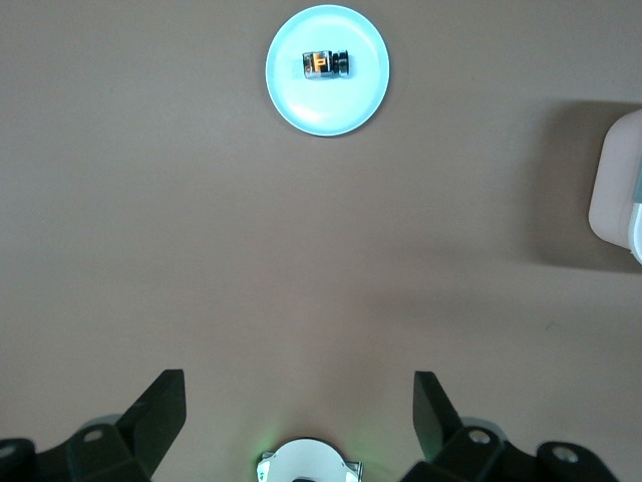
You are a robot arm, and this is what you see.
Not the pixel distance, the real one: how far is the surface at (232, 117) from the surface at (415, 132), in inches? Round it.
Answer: 11
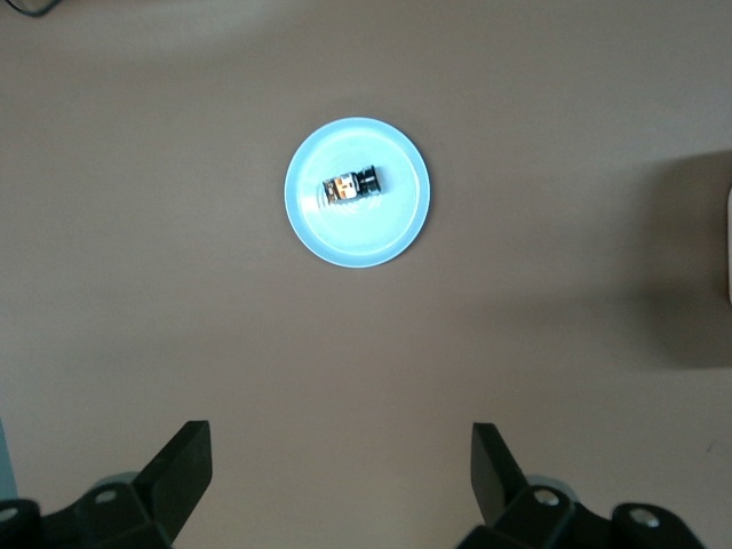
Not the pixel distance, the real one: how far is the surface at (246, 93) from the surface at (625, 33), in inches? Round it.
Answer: 18
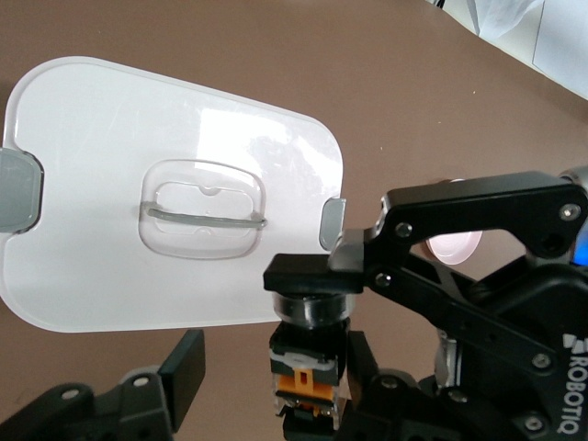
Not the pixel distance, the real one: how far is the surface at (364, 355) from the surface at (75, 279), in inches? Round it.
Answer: 11
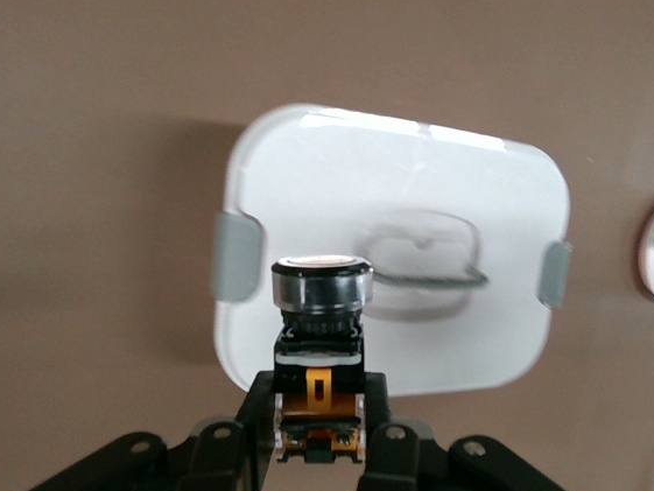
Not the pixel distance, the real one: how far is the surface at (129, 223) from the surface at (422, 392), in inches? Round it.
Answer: 13
